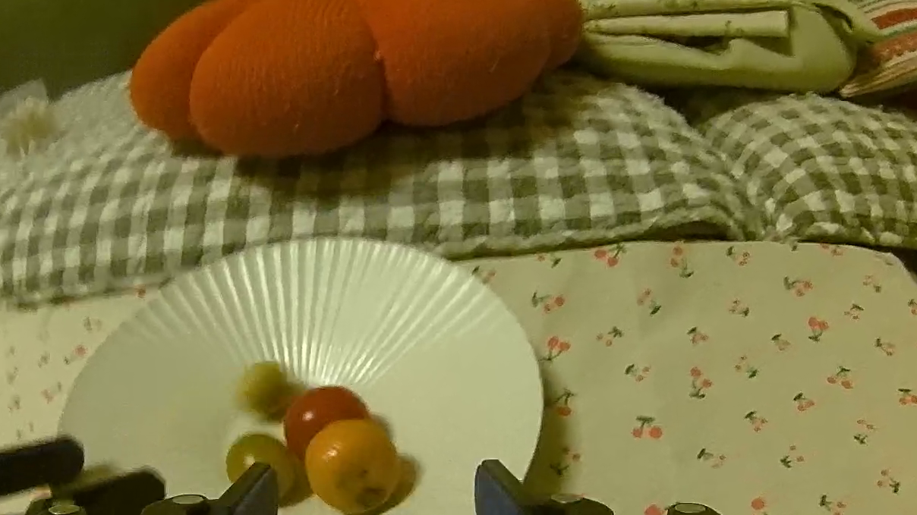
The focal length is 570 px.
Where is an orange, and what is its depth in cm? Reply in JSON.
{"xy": [353, 465], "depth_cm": 20.0}
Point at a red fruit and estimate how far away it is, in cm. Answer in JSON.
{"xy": [319, 407], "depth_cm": 22.2}
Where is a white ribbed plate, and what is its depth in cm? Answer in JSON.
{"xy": [399, 325], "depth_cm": 27.3}
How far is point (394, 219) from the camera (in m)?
0.334
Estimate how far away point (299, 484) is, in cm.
22.6
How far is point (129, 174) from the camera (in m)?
0.393
